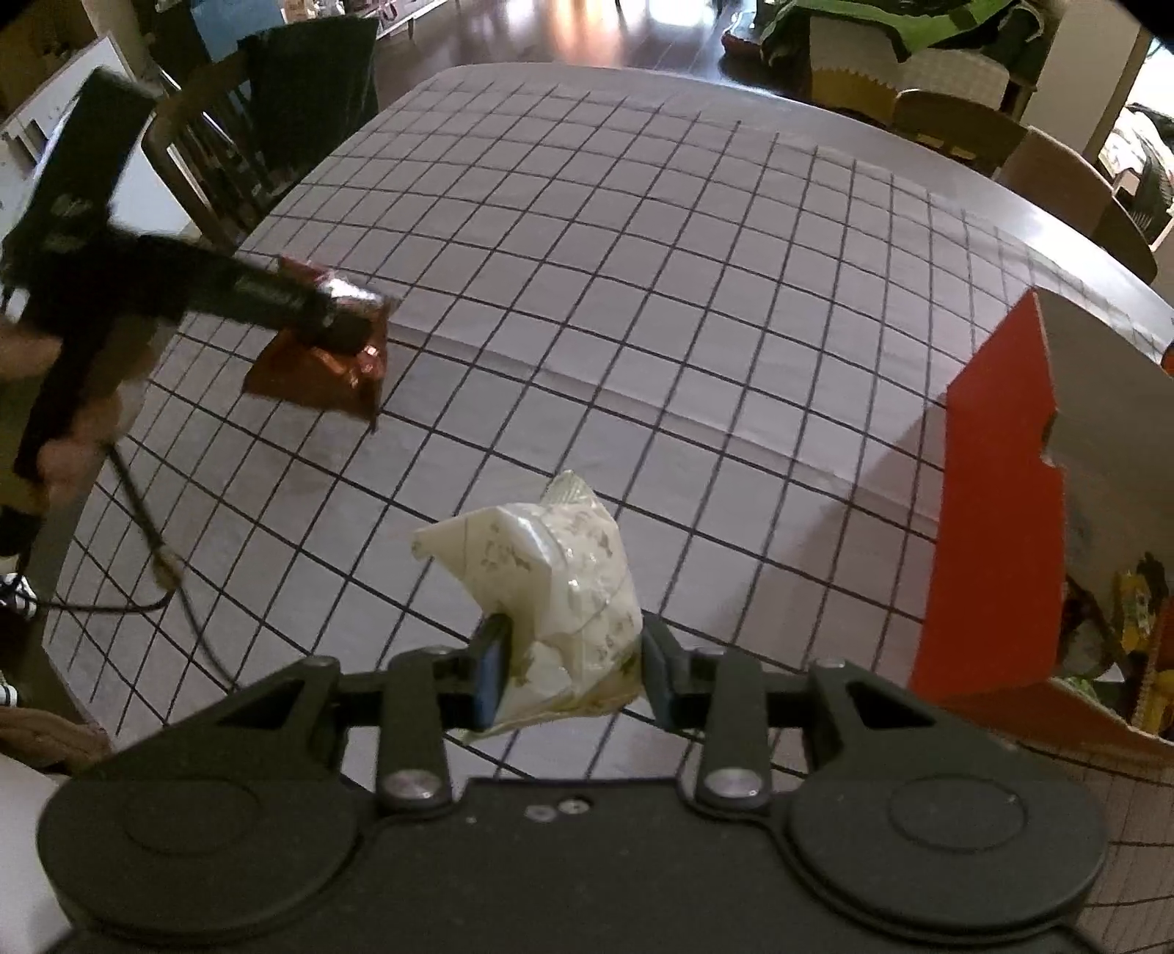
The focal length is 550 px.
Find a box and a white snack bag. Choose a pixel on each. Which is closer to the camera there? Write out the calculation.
Box: at (1004, 528), depth ≈ 19.0 cm
White snack bag: at (548, 564), depth ≈ 11.9 cm
Compare the depths: 11.9 < 19.0
Answer: white snack bag
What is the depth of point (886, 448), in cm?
28.1
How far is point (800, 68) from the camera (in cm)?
133.7
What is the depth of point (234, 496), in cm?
29.4
